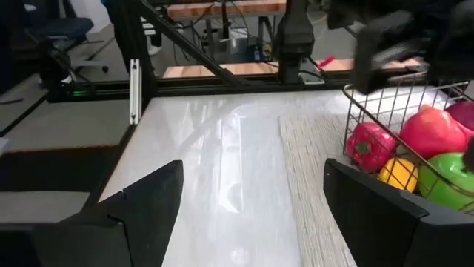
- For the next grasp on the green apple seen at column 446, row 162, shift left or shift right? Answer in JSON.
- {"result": "right"}
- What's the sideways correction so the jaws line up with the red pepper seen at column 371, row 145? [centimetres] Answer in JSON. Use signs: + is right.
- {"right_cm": 20.2}
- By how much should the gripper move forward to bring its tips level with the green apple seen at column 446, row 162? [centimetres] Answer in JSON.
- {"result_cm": 18.4}
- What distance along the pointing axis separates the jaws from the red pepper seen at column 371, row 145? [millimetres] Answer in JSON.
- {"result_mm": 247}
